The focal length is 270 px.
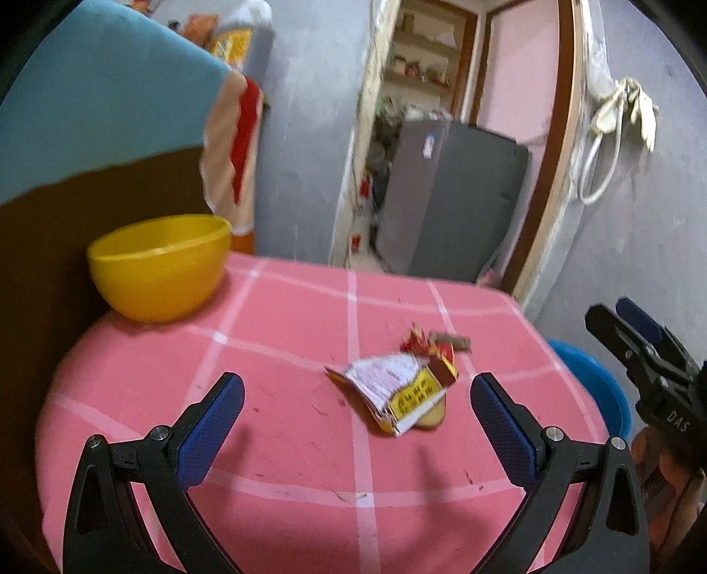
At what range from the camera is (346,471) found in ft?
0.418

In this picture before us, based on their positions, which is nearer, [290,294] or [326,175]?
[290,294]

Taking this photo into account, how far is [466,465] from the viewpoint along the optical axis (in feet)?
0.448

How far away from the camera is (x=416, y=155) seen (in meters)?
1.099

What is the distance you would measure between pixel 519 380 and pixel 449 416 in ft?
0.307

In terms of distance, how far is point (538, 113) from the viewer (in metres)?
0.856

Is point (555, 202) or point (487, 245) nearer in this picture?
point (555, 202)

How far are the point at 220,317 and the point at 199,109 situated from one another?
0.235 m

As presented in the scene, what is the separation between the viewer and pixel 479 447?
149 mm

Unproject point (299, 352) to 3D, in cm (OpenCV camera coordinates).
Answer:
(-4.3, 4.2, 20.3)

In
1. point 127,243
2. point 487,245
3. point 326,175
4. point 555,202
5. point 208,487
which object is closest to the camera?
point 208,487

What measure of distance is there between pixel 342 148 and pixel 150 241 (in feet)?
1.640

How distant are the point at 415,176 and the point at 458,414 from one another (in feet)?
3.802

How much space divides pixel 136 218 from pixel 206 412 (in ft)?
0.785

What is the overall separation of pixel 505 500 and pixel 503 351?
164 millimetres

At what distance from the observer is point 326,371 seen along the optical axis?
19.4 cm

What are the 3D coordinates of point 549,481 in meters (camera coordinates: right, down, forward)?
(0.050, 0.048, 0.044)

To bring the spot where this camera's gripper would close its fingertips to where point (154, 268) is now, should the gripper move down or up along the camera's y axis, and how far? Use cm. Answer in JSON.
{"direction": "up", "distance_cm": 5.4}

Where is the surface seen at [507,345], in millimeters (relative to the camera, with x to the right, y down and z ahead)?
(163, 51, 253)

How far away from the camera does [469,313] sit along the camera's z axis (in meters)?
0.302

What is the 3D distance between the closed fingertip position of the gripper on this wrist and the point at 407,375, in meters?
0.049

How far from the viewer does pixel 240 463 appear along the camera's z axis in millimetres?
115

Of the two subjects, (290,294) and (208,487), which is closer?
(208,487)

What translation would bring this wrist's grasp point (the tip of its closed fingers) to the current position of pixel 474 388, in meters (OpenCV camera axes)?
(0.052, 0.005, -0.026)

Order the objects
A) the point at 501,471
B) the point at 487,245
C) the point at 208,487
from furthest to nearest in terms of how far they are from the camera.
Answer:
the point at 487,245 > the point at 501,471 > the point at 208,487

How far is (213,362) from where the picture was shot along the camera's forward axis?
0.546 feet

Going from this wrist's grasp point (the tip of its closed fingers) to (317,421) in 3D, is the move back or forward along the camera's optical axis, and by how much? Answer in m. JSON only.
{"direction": "forward", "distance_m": 0.024}
